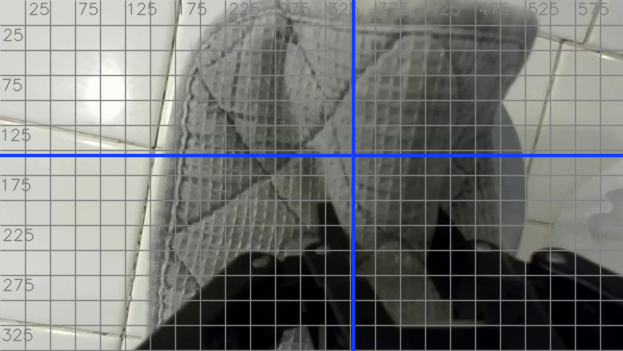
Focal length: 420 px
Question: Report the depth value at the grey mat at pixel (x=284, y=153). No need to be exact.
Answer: Somewhere near 15 cm.

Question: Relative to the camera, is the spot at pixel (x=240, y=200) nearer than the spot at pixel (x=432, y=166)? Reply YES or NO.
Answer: NO

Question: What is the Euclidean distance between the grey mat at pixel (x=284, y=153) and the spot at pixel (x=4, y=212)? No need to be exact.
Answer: It comes to 18 cm.

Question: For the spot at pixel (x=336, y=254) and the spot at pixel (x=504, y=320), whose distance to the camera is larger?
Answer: Probably the spot at pixel (x=336, y=254).

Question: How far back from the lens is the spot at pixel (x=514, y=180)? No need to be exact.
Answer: Its depth is about 26 cm.

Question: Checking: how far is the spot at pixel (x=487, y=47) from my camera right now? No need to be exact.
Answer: 11 cm from the camera.

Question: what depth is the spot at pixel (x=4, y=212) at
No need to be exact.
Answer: 23 cm, roughly.

